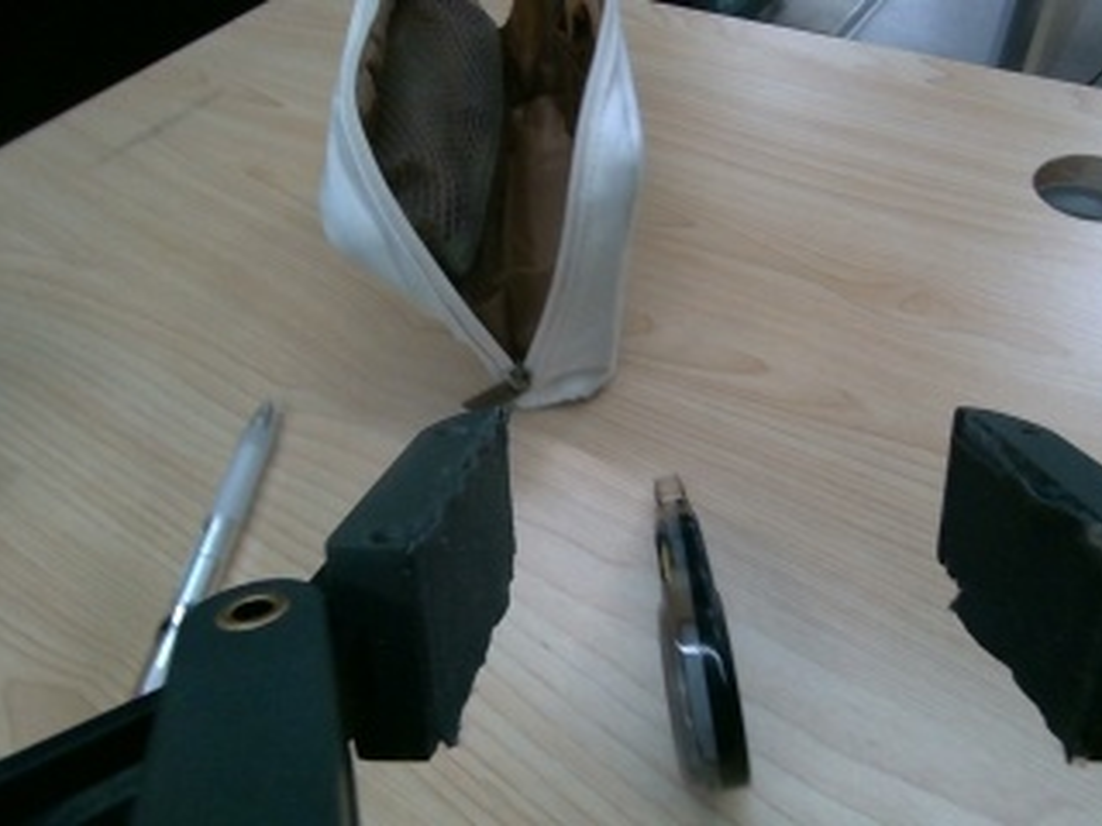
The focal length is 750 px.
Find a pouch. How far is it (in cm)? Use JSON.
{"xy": [494, 239], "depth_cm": 26.4}
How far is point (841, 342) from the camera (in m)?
0.290
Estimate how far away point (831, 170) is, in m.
0.357
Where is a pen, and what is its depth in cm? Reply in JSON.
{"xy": [215, 545], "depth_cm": 25.0}
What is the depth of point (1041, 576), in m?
0.080
